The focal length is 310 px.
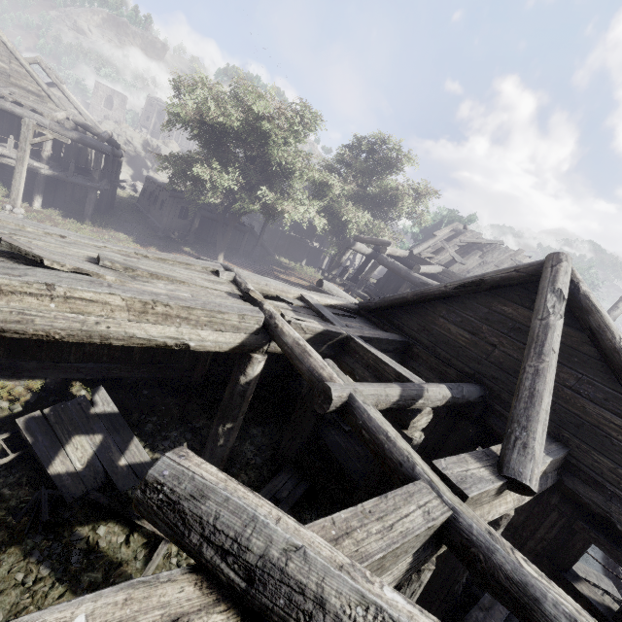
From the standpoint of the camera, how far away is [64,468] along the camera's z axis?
5844 millimetres

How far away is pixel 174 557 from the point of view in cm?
573

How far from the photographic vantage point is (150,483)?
1.85 metres

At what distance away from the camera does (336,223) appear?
22.1m

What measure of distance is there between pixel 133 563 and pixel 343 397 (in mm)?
4929

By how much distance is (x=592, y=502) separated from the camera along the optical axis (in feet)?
17.9

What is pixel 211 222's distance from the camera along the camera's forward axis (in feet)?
89.9

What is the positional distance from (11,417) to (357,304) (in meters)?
9.06

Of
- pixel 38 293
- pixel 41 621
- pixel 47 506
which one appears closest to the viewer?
pixel 41 621

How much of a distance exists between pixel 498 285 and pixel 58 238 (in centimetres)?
899

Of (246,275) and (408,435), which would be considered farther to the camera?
(246,275)

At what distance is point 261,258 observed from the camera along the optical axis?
2988 centimetres

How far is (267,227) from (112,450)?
36022mm

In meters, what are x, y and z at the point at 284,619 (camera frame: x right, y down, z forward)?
(-0.13, 1.54, 1.56)

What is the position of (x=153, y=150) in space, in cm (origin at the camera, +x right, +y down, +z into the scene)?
(-2004, -2041, 3947)

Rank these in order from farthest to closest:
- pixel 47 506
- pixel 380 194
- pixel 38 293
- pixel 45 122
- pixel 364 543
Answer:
pixel 380 194, pixel 45 122, pixel 47 506, pixel 38 293, pixel 364 543

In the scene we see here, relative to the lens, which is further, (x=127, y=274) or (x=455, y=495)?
(x=127, y=274)

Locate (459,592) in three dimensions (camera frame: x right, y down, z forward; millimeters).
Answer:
(2573, 4884, 5398)

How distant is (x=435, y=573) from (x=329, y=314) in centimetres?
548

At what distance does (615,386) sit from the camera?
5477mm

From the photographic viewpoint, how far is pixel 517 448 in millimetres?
3984

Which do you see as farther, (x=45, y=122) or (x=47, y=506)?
(x=45, y=122)

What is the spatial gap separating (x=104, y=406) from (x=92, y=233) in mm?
15211
